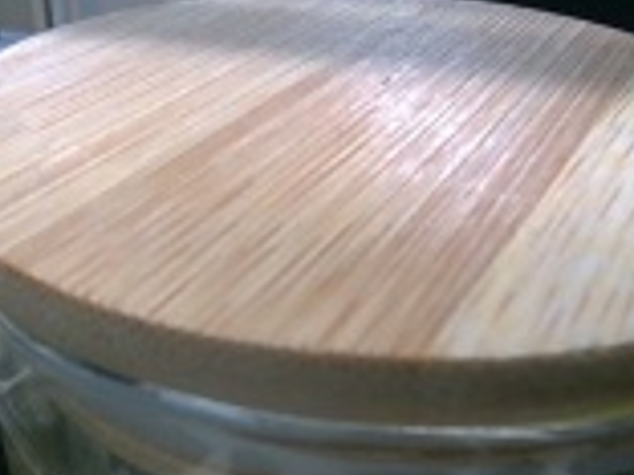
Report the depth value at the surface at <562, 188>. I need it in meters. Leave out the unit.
0.064
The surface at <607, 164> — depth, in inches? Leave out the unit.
2.7
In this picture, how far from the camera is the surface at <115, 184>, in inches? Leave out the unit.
2.4
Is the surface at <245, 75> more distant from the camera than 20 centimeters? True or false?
False.
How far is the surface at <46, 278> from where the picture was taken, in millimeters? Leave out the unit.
51
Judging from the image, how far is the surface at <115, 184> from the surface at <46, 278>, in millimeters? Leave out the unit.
12
